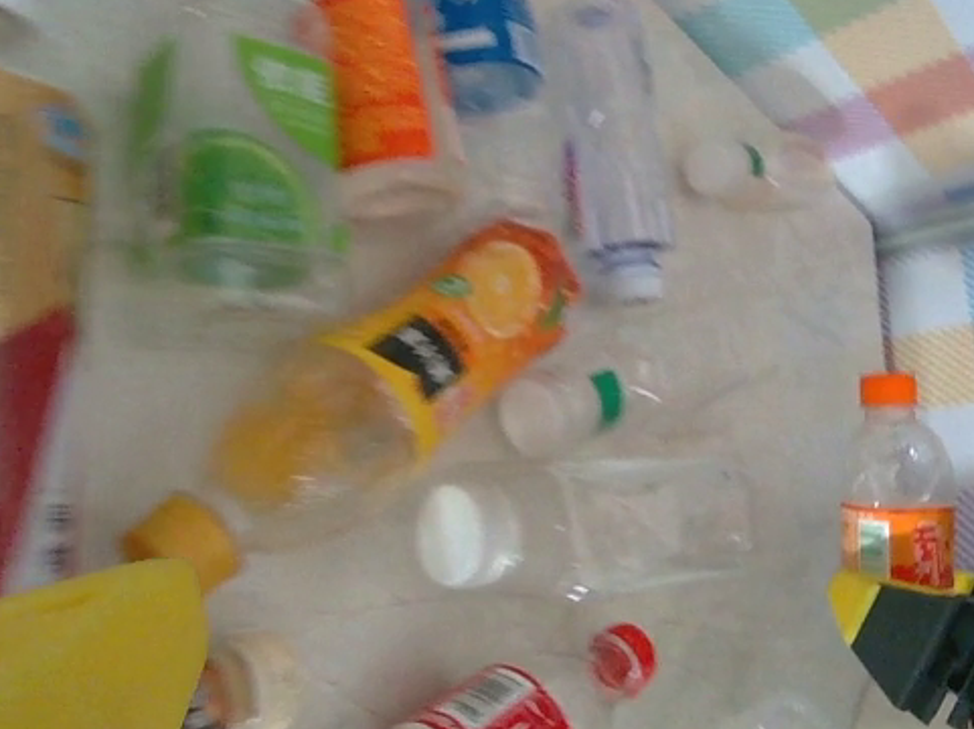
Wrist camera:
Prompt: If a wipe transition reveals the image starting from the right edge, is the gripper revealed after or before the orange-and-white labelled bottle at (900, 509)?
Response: After.

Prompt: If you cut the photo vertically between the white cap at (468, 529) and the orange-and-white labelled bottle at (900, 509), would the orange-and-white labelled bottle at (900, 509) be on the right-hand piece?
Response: Yes.

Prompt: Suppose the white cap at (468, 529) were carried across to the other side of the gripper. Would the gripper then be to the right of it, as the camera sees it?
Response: No.

